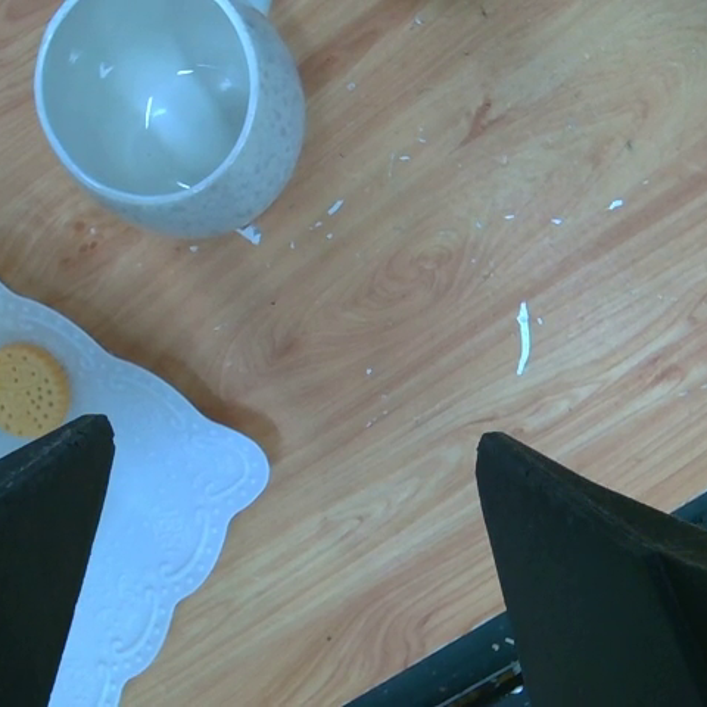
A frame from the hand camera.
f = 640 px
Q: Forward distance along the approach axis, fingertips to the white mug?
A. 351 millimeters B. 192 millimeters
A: B.
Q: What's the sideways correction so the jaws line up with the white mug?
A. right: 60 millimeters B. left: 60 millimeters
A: B.
